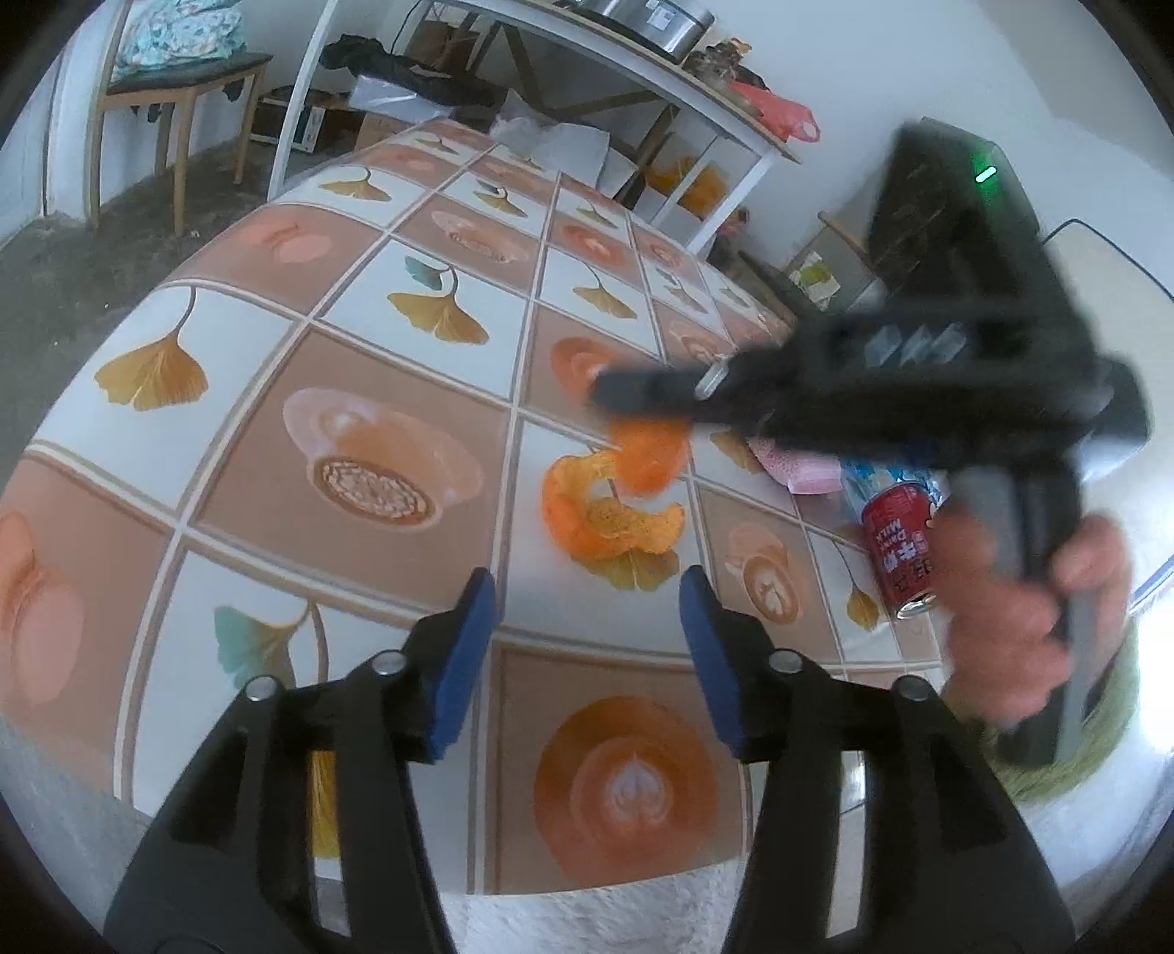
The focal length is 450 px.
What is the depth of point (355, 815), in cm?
4.2
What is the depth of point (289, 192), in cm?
19.7
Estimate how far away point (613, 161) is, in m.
1.272
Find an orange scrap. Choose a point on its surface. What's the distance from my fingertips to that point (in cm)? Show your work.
Where the fingertips would meet: at (589, 584), depth: about 13.1 cm
Orange scrap: at (593, 528), depth: about 15.6 cm
Forward = object depth - fingertip depth = 15.6 - 13.1 = 2.5 cm
Right of the fingertips: about 0.1 cm
Down from the fingertips: about -1.4 cm
Straight-line distance = sqrt(forward^2 + right^2 + down^2) = sqrt(2.5^2 + 0.1^2 + (-1.4)^2) = 2.9 cm
